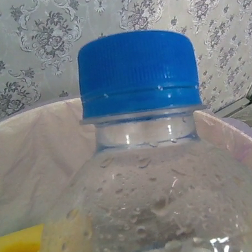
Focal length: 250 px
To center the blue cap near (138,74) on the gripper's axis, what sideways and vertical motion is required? Move the gripper 0.7 centimetres left and 5.7 centimetres up.
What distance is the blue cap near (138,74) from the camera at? I'd estimate 6.6 centimetres.
